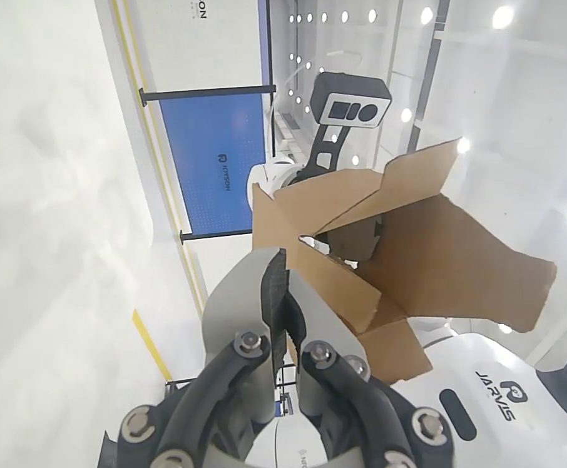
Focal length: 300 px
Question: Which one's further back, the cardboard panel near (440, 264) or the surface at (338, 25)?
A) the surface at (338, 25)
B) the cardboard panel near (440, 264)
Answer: A

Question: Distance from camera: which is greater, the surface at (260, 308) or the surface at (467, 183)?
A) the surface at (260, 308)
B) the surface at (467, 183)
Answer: B

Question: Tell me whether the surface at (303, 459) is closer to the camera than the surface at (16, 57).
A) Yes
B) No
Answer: B

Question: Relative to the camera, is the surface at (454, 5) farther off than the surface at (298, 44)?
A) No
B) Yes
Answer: A

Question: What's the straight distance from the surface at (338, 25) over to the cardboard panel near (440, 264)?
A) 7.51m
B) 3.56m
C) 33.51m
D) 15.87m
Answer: A

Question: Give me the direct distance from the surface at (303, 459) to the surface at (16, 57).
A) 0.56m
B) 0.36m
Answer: A

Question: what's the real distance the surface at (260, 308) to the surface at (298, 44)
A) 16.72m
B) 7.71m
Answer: B

